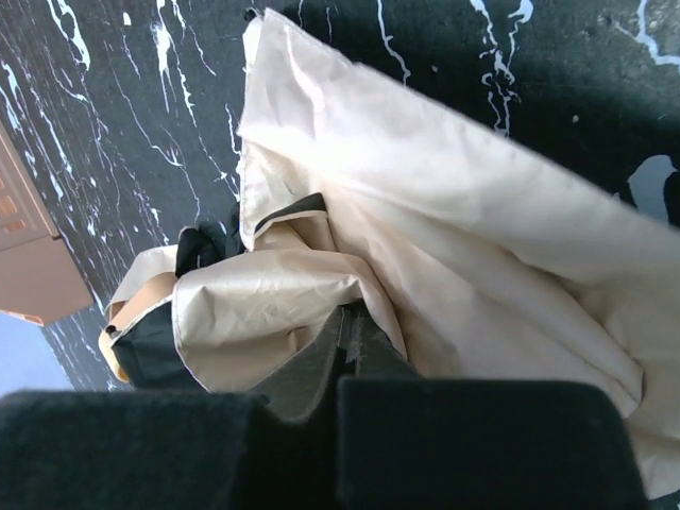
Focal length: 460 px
<question>nearer the camera? the spot at (x=395, y=38) or the spot at (x=547, y=447)</question>
<answer>The spot at (x=547, y=447).</answer>
<question>What's the distance from my viewpoint to the spot at (x=180, y=63) (centimeters)?</question>
<answer>18.4 cm.</answer>
<question>Check if the spot at (x=409, y=75) is closer to camera than the spot at (x=641, y=219).</question>
<answer>No.</answer>
<question>Give me the range from the camera to the spot at (x=516, y=142). Use centimeters.</question>
<answer>10.3 cm.</answer>
<question>Roughly how far is the spot at (x=516, y=142) from the spot at (x=641, y=219) in the actual scene (centimeters)?</question>
<answer>3.1 cm.</answer>
<question>What's the depth to the spot at (x=354, y=116) (centimeters)?</question>
<answer>11.8 cm.</answer>
